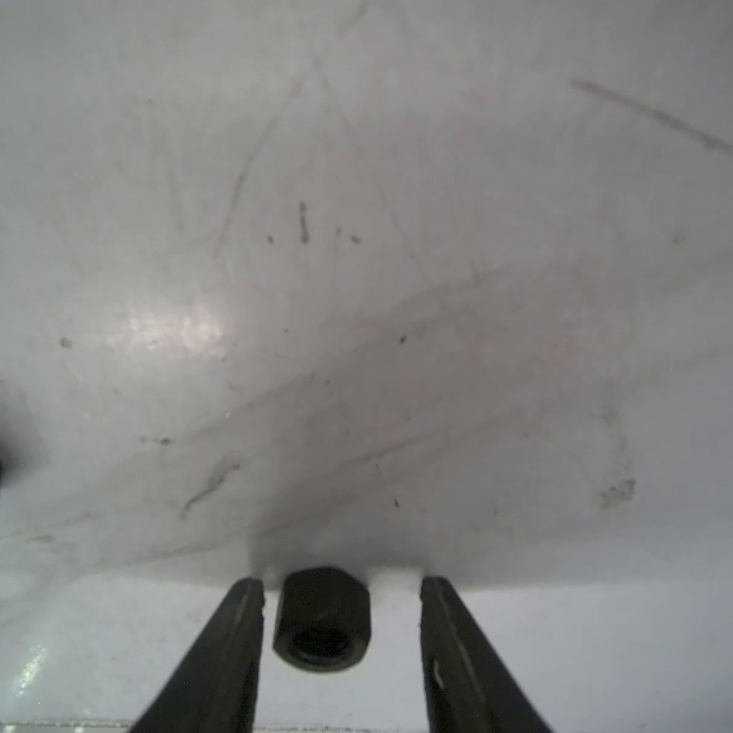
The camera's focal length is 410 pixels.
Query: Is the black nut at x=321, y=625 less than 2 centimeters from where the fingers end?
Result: Yes
